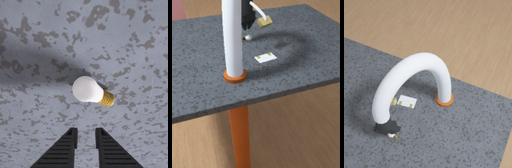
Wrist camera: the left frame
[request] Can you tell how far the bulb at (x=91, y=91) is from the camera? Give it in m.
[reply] Around 0.130 meters.
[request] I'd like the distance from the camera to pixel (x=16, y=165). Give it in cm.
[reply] It's about 33.3 centimeters away.
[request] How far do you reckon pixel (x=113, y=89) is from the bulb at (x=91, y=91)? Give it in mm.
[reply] approx 43 millimeters
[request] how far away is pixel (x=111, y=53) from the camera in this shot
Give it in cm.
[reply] The depth is 13.0 centimeters.
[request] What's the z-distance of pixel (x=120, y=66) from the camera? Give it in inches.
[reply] Its depth is about 5.5 inches.
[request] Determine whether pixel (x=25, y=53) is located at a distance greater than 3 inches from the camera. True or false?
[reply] true
